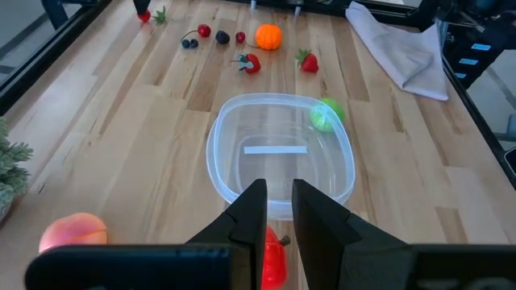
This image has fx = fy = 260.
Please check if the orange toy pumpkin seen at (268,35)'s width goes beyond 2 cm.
Yep
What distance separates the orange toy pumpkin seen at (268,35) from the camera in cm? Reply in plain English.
The orange toy pumpkin seen at (268,35) sits 49.1 cm from the camera.
